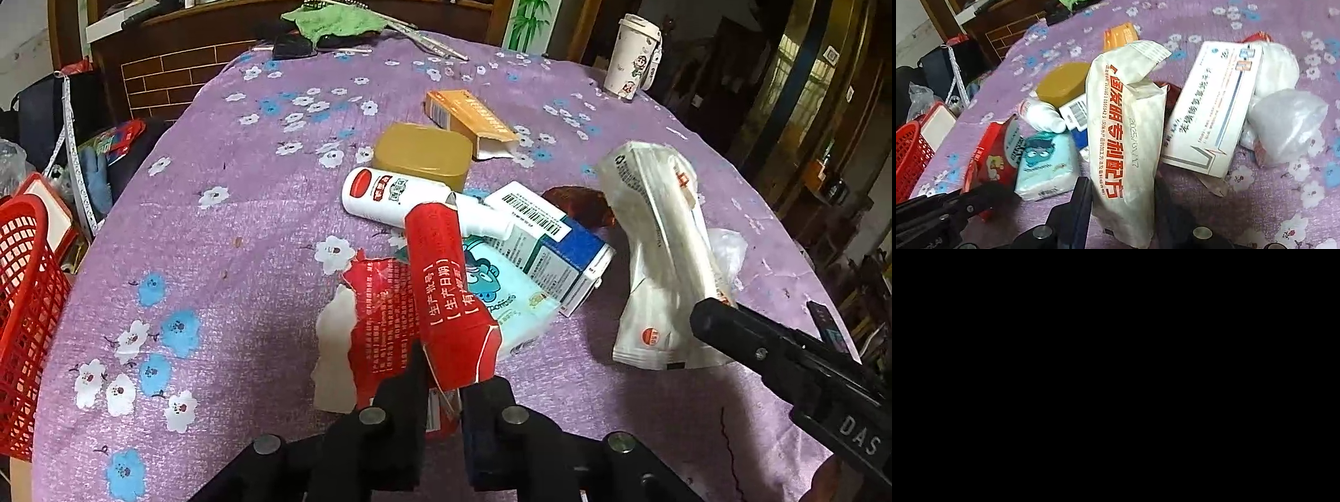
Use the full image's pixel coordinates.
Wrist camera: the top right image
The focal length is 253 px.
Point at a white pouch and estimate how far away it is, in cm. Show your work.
Pixel: (1123, 140)
Edge pixels: (1088, 140), (1160, 147)
Span in the image = √((1160 − 1088)² + (147 − 140)²) = 72 px
Physical span ≈ 3.7 cm
Distance = focal length × physical span / span in the image = 253 × 3.7 / 72 = 13.0 cm
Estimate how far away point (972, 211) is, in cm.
14.8
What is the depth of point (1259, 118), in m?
0.140
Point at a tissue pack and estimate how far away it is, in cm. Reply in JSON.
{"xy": [1045, 169], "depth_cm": 19.9}
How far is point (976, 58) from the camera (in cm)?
117.0
